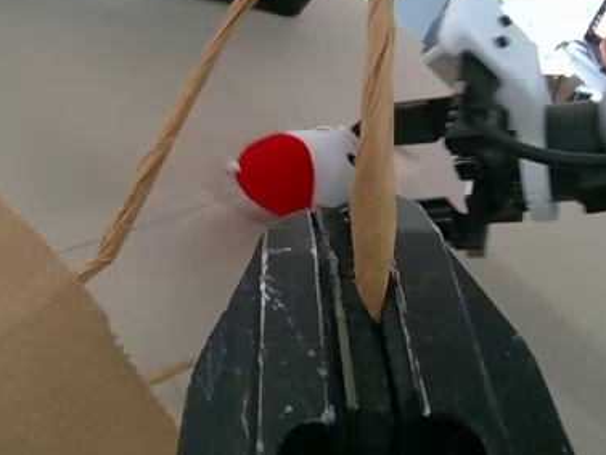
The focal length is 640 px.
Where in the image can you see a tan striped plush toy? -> I can't see the tan striped plush toy here.
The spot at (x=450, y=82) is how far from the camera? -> The spot at (x=450, y=82) sits about 273 millimeters away.
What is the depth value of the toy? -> 326 millimeters from the camera.
